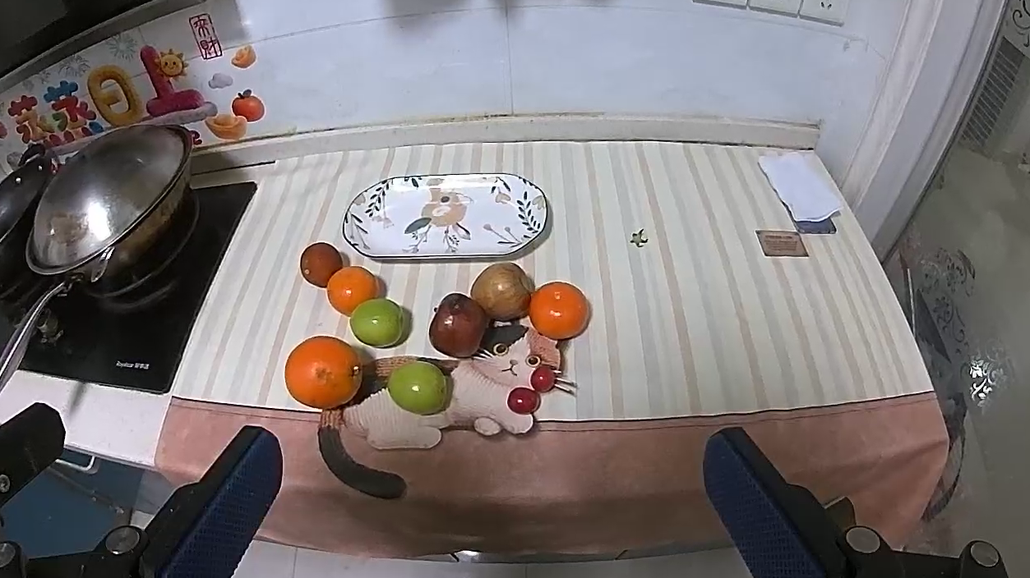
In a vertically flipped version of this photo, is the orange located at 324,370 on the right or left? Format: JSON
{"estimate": "left"}
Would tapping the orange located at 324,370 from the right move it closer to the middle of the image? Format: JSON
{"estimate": "no"}
